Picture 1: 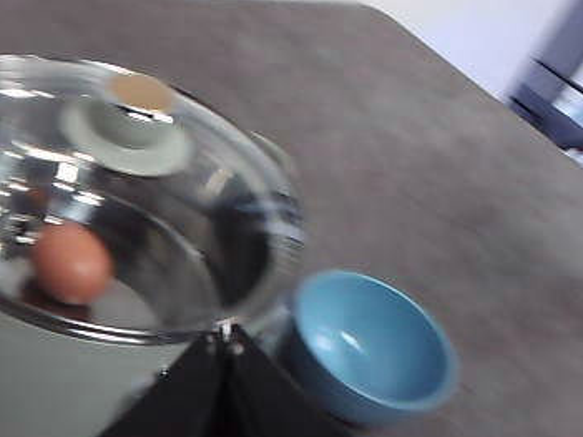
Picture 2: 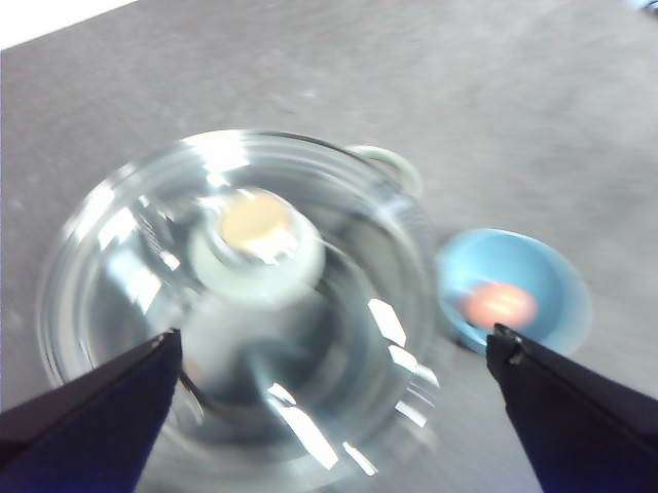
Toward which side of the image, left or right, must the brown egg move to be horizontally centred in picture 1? right
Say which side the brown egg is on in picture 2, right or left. right
